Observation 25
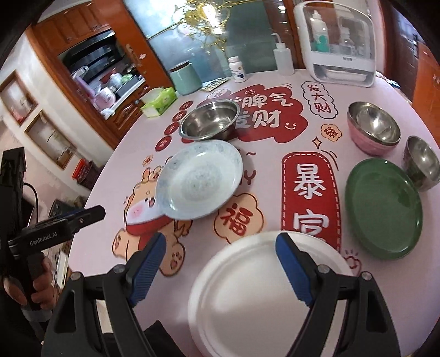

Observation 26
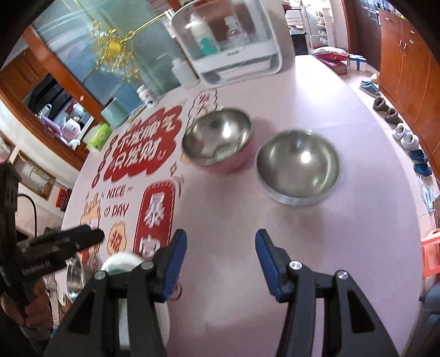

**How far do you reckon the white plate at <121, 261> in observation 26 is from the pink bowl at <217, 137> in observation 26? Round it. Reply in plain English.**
Just about 30 centimeters.

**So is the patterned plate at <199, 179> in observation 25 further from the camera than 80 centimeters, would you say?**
no

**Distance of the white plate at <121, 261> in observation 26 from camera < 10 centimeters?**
no

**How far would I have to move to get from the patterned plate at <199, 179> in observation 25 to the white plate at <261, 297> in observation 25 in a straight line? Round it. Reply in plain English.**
About 24 centimeters apart.

